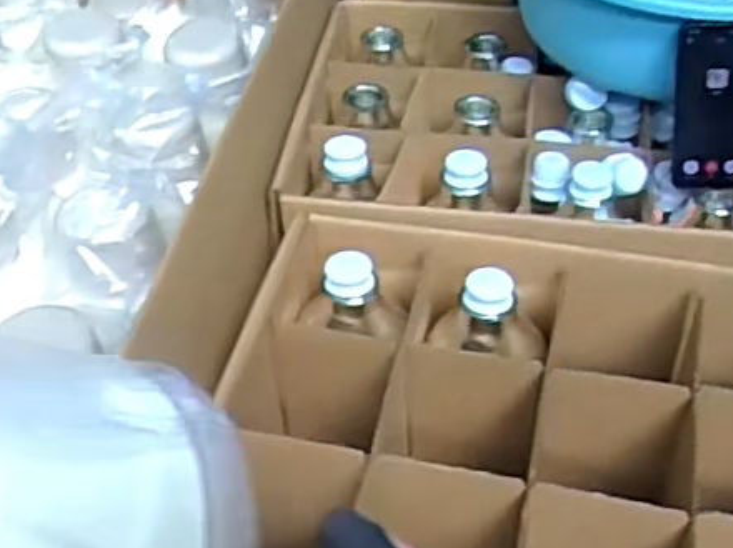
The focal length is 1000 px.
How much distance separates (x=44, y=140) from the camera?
0.826 meters

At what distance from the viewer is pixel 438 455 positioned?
853 millimetres

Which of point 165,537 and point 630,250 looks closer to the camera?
point 165,537

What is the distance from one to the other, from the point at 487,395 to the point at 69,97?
428 mm

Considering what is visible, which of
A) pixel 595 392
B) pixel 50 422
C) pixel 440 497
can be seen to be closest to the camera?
pixel 50 422

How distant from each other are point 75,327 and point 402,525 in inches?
10.74

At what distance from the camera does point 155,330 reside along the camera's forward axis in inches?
28.53

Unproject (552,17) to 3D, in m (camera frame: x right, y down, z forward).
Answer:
(0.173, -0.239, 0.923)

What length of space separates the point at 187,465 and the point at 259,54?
0.621 metres

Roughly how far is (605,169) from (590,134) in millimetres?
87

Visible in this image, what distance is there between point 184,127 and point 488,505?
0.413 meters

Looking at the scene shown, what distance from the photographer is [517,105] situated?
3.163 feet

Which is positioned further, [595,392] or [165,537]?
[595,392]

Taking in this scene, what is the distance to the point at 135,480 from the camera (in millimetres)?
354

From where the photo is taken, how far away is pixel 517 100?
96.4 centimetres

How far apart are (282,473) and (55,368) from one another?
37.4cm

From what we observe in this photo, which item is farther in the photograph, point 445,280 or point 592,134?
point 592,134

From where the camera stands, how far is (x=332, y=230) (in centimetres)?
86.0

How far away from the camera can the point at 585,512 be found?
72.6 cm

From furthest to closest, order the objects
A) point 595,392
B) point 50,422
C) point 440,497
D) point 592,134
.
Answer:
1. point 592,134
2. point 595,392
3. point 440,497
4. point 50,422

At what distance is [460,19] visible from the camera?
1.016 meters

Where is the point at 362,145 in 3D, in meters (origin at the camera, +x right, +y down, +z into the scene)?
(-0.003, -0.114, 0.901)

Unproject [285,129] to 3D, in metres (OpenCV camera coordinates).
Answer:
(-0.072, -0.132, 0.927)
